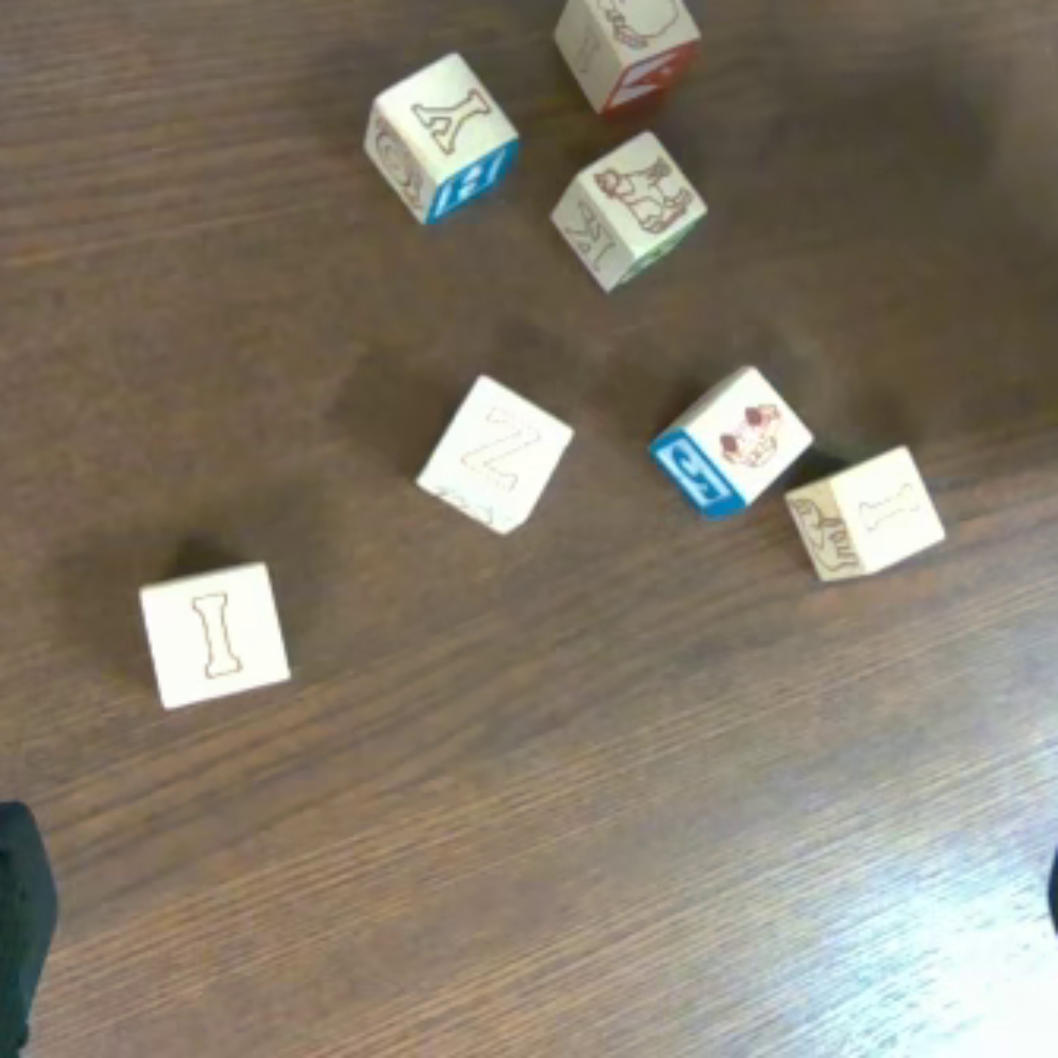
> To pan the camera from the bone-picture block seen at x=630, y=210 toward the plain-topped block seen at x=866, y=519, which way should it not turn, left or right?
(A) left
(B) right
(A)
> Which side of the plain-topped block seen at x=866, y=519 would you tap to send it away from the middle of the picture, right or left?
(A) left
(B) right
(A)
